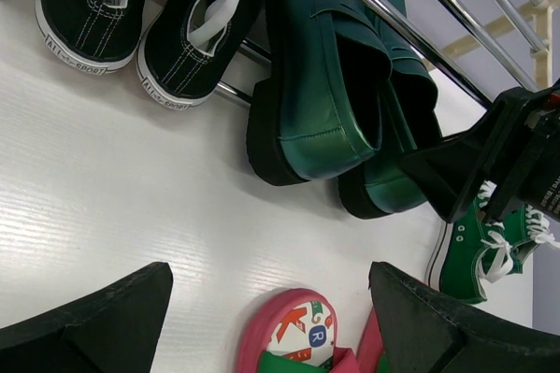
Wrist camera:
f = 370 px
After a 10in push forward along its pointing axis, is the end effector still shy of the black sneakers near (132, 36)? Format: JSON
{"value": false}

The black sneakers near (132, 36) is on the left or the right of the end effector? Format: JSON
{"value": "left"}

